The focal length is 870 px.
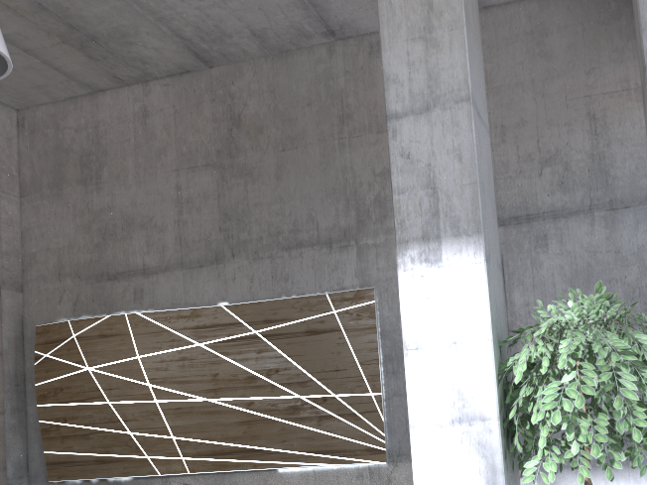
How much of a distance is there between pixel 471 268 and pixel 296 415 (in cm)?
404

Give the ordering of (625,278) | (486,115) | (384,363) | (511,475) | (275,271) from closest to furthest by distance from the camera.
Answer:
1. (511,475)
2. (486,115)
3. (625,278)
4. (384,363)
5. (275,271)

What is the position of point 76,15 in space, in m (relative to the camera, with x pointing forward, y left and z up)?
(7.40, 2.00, 1.83)

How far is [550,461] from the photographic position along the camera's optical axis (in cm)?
360

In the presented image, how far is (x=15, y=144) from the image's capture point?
9.14 metres

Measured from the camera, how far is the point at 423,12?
4184 millimetres

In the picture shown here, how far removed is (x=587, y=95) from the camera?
7.27 m

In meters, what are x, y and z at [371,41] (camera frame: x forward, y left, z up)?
(8.02, -0.43, 1.78)

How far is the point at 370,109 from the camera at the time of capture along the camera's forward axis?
7.90m

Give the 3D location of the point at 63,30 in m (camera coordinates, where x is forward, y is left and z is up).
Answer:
(7.63, 2.19, 1.76)

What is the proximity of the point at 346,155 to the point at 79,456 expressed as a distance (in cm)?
378

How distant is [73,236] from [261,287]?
2.11m

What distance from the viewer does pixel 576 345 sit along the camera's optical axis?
11.8 ft

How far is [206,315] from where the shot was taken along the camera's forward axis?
799 centimetres

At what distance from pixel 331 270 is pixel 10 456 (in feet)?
11.8

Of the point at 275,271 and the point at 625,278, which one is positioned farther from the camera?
the point at 275,271

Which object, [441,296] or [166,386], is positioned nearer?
[441,296]

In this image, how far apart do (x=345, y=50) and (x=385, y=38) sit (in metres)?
3.94

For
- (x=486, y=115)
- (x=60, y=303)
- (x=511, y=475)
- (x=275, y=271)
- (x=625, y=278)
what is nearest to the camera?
(x=511, y=475)

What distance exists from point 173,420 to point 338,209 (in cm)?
243

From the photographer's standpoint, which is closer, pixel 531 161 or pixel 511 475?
pixel 511 475

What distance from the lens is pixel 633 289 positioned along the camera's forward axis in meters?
6.86

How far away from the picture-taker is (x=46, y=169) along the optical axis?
8.99 m
